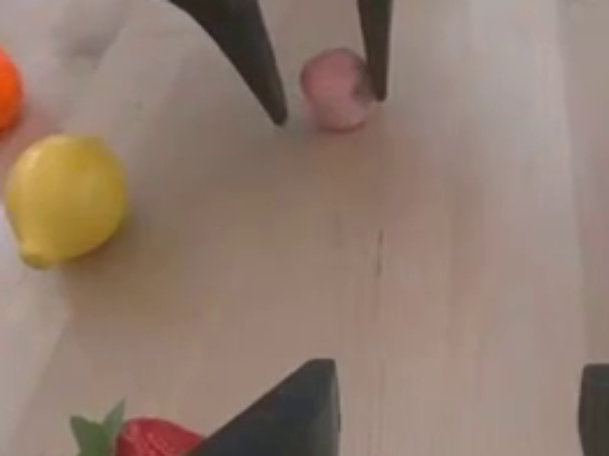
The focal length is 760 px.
Can you tell me whether the small strawberry at 133,447 or the lemon at 65,181 is closer to the camera?
(a) the small strawberry (b) the lemon
(a) the small strawberry
Not the pixel distance, the real one: how far is the small strawberry at 133,447 from the lemon at 65,181?
(a) 11.7 cm (b) 19.1 cm
(a) 11.7 cm
Before I do anything, I need to know how wide the lemon at 65,181 is.
(a) 2.1 cm (b) 4.2 cm
(b) 4.2 cm
